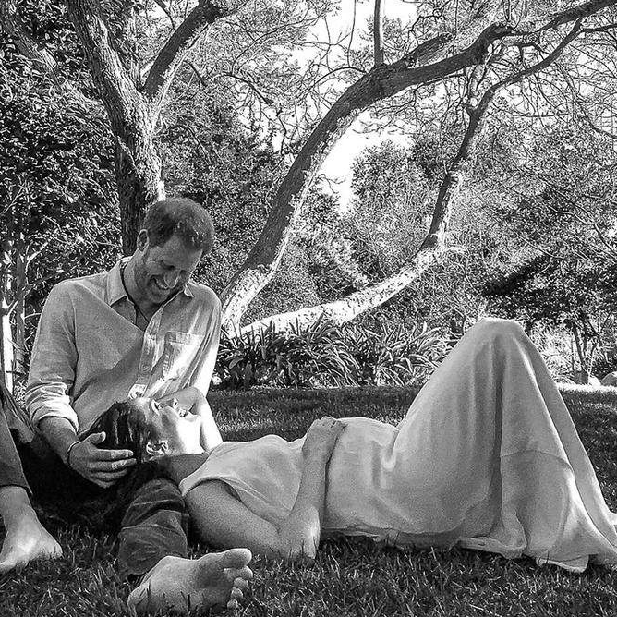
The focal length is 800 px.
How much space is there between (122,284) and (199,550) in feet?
3.83

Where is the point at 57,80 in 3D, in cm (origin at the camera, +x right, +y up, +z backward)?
(-329, 298, -1052)

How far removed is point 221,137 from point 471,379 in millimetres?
15611

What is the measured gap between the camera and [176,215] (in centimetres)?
307

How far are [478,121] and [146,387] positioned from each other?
1222cm

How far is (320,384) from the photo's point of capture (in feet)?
33.1

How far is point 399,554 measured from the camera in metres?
2.80

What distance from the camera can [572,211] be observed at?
11.6 m

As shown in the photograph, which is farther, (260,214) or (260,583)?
(260,214)

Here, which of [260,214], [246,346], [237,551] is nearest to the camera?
[237,551]

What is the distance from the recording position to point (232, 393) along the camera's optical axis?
8.70 metres

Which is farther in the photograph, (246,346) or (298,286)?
(298,286)

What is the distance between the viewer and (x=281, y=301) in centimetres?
2050

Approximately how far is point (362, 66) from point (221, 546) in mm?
11554

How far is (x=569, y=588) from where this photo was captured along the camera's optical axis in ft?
7.95

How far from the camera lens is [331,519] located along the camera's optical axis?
2.78 metres

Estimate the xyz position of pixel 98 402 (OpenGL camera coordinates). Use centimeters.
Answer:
(-87, -39, -328)

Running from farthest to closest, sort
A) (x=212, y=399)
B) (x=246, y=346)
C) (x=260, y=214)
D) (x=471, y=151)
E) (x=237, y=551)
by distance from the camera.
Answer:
(x=260, y=214)
(x=471, y=151)
(x=246, y=346)
(x=212, y=399)
(x=237, y=551)

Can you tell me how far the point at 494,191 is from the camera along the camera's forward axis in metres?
17.3

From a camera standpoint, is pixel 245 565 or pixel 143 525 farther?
pixel 143 525

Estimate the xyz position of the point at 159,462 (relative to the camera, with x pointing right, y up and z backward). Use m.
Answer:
(-0.54, -0.56, -2.89)

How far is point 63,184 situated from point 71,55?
6.75ft

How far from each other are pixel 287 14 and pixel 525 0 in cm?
398
